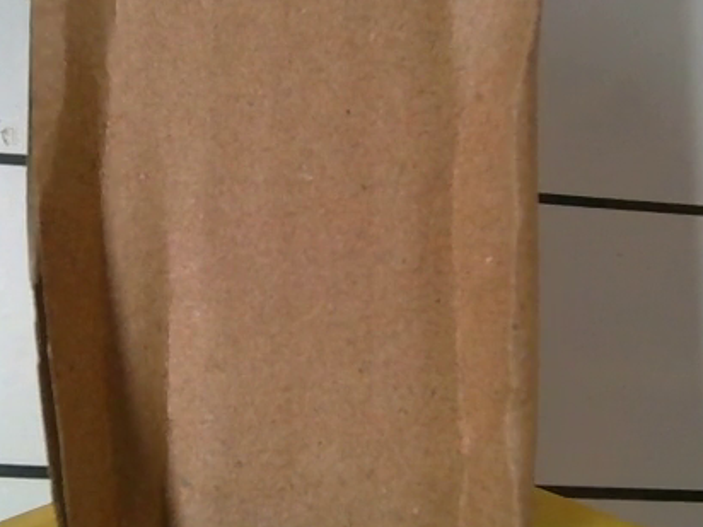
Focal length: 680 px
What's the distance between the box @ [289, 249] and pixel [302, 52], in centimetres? 2cm
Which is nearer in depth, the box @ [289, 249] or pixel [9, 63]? the box @ [289, 249]
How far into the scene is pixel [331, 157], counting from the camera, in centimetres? 7cm
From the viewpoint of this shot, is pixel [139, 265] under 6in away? yep
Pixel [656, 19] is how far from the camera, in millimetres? 266mm
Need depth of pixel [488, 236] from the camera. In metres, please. 0.06m
